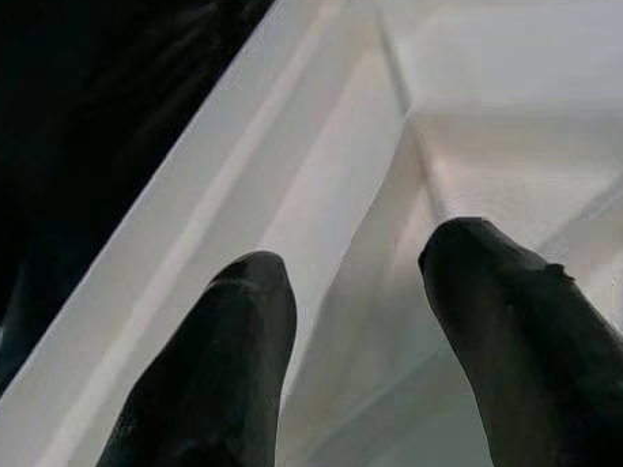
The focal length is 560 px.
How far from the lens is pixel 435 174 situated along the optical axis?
0.614 ft

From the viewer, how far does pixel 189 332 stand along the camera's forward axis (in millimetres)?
75

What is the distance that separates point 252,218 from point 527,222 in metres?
0.094

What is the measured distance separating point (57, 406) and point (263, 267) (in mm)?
114

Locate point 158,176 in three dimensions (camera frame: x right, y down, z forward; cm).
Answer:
(-5.3, -2.0, 19.3)

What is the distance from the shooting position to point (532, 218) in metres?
0.161

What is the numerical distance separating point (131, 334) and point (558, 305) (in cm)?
14.4

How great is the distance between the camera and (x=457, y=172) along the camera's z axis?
18.4 cm

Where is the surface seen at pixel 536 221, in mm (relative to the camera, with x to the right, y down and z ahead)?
(65, -4, 160)

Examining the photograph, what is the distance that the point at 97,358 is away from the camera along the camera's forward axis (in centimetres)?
17.6

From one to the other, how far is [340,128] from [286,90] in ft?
0.090

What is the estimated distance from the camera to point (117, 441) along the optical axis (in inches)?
2.54

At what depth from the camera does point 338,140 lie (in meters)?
0.217

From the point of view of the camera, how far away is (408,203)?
18.5cm

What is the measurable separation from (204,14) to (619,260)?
1.105 ft

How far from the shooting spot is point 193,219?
0.197 metres

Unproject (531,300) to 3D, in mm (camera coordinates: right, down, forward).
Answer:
(28, 8, 70)

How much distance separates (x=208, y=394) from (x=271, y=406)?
1.9 cm
